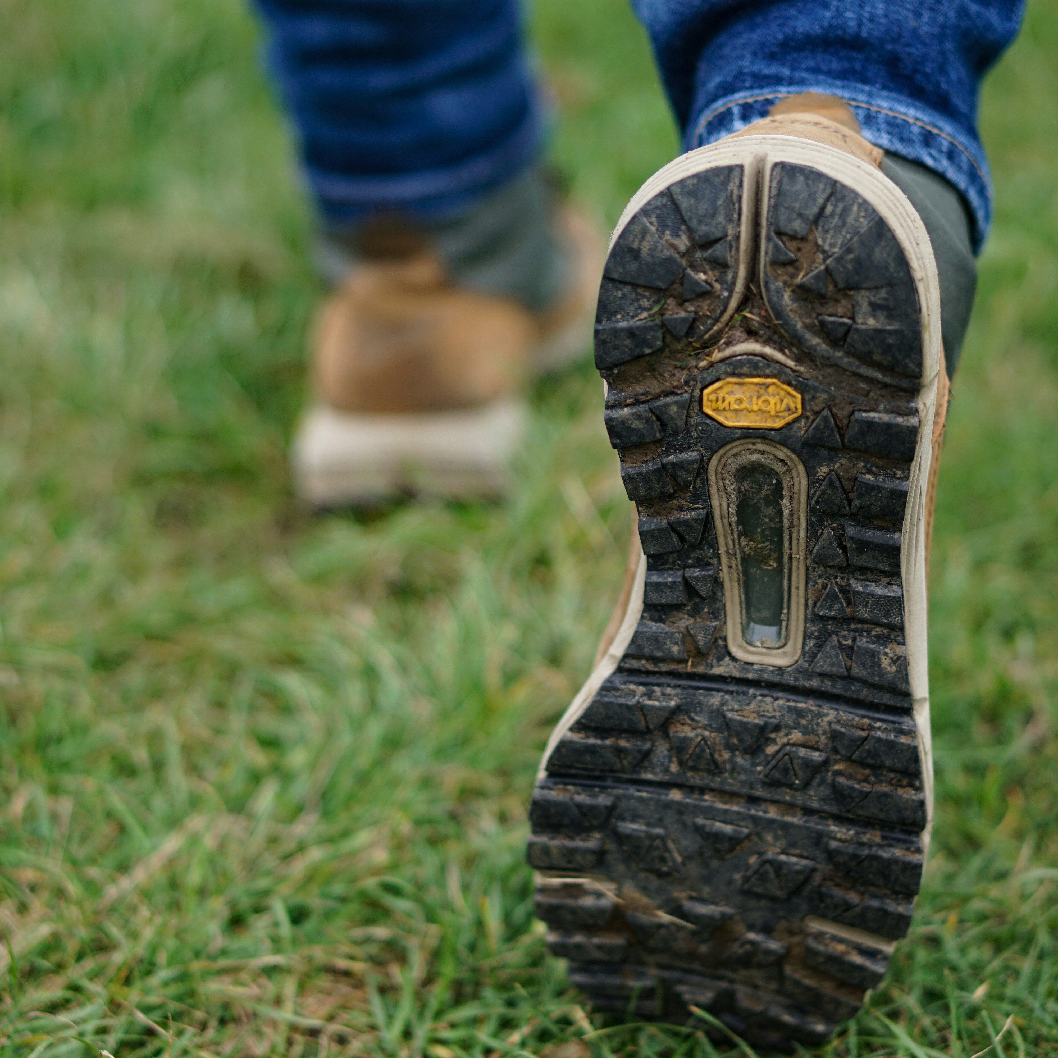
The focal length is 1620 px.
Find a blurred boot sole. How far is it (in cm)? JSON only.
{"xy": [406, 454], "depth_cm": 73.5}
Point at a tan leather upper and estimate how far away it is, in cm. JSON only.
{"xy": [441, 332], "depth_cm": 72.9}
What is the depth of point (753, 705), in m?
0.421
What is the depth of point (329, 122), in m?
0.675
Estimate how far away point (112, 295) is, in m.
0.911
